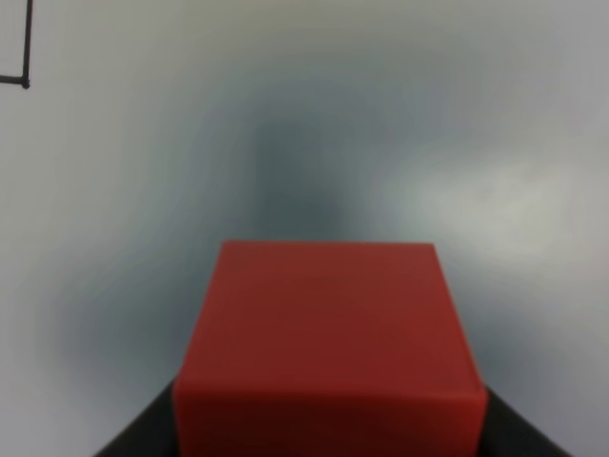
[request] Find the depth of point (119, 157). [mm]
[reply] Its depth is about 190mm.
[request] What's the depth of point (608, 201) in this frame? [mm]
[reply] It's about 167mm away.
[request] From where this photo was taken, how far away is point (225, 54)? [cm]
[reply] Looks like 18.1cm.
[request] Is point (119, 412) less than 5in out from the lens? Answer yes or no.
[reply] No.
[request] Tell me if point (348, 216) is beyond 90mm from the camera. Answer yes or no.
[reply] Yes.
